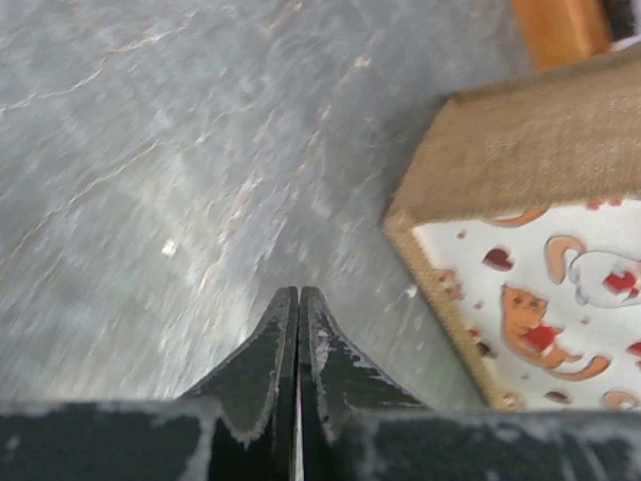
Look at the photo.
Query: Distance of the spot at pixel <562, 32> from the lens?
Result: It's roughly 48.5 centimetres from the lens.
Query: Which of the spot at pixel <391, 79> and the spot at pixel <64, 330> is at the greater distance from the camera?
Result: That's the spot at pixel <391, 79>.
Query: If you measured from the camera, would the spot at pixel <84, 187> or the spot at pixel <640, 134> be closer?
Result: The spot at pixel <84, 187>, I think.
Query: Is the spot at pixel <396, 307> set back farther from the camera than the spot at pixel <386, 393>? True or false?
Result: True
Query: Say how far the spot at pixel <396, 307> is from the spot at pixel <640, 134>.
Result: Close to 14.1 centimetres.
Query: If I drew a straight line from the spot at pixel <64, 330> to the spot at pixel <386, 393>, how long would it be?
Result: It comes to 11.9 centimetres.
